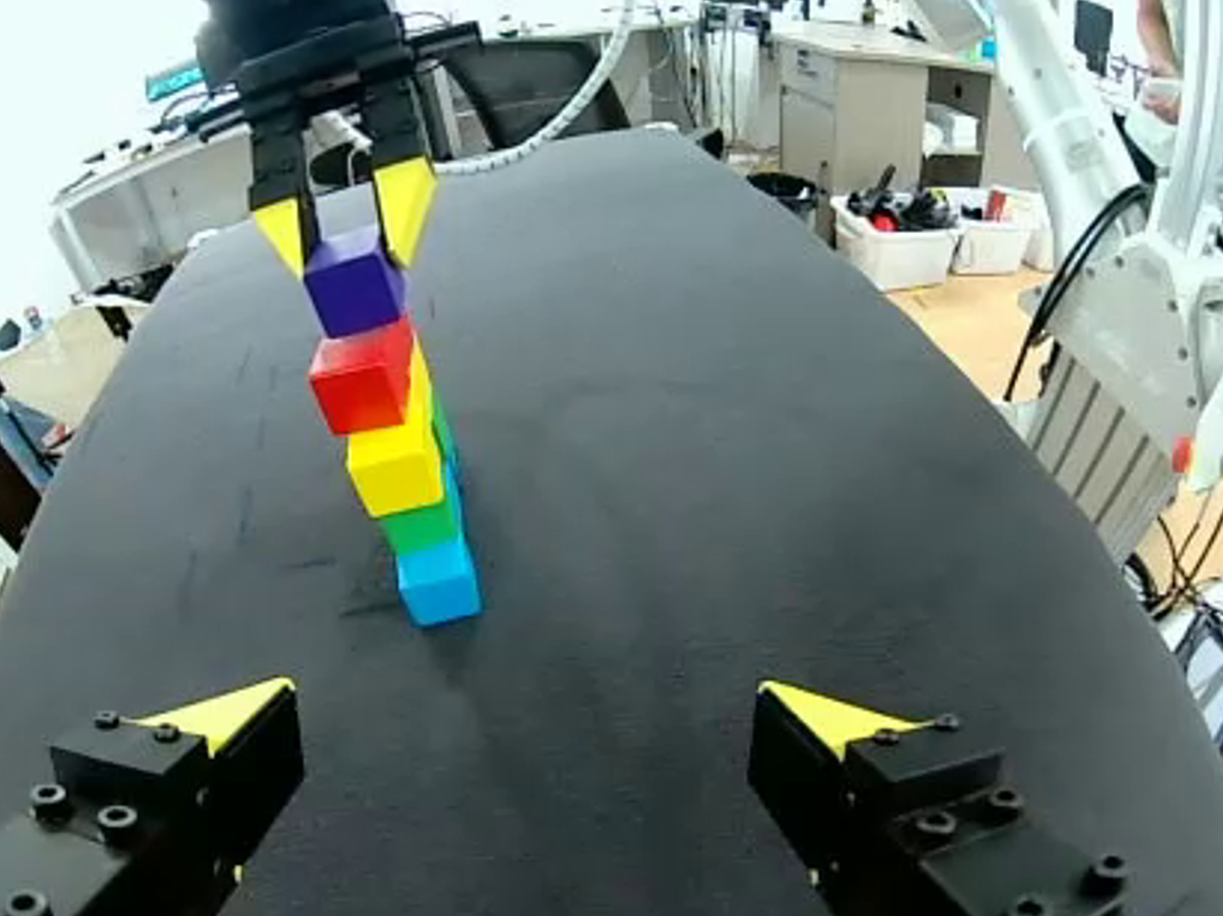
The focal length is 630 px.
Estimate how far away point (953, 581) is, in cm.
24.1
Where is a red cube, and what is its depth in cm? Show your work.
Location: (358, 376)
Opposite edges: (356, 336), (383, 428)
Size in pixels = √((383 − 356)² + (428 − 336)²) = 96 px
Actual size ≈ 3.7 cm
Distance from the camera = focal length × actual size / size in pixels = 630 × 3.7 / 96 = 24.3 cm
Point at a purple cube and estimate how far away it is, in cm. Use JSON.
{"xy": [352, 278], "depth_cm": 22.0}
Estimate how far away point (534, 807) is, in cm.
21.3
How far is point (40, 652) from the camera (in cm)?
29.3
